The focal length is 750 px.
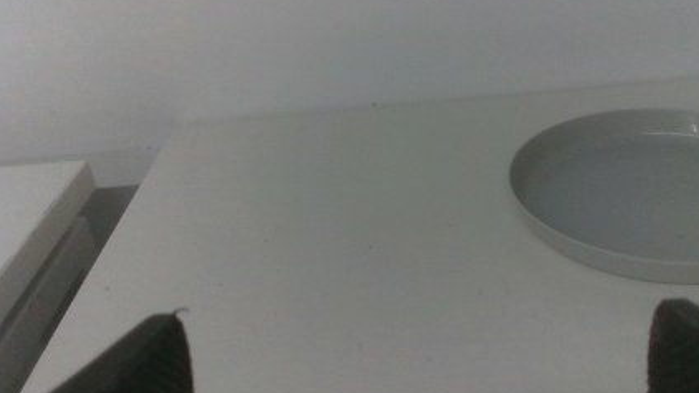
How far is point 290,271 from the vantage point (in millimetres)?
462

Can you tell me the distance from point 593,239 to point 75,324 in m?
0.307

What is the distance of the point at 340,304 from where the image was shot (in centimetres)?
42.7

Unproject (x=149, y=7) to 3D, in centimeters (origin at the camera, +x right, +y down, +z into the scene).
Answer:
(-16.2, -15.4, 61.8)

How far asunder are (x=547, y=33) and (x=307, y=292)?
12.55 inches

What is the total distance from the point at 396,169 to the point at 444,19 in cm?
14.6

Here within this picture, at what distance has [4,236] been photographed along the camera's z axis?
1.764 feet

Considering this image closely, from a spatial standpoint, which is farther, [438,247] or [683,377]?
[438,247]

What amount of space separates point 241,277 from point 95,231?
0.670 ft

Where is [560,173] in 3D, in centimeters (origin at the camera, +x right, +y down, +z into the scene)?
(14.7, -1.6, 51.4)

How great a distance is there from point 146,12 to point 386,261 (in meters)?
0.314

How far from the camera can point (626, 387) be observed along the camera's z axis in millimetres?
345

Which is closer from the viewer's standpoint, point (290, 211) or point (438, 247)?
point (438, 247)

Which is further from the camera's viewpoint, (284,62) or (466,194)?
(284,62)

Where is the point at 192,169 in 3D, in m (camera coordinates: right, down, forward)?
(-0.122, -0.021, 0.594)

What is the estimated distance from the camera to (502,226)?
1.541ft

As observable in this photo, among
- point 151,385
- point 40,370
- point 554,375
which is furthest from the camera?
point 40,370

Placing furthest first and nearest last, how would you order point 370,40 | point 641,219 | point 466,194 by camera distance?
point 370,40
point 466,194
point 641,219

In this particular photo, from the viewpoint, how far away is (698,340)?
0.100 meters

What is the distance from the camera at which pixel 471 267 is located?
43.8 centimetres

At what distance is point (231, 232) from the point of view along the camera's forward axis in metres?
0.508

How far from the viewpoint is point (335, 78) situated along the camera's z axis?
0.642 metres

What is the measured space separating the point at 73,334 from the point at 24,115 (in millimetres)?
309
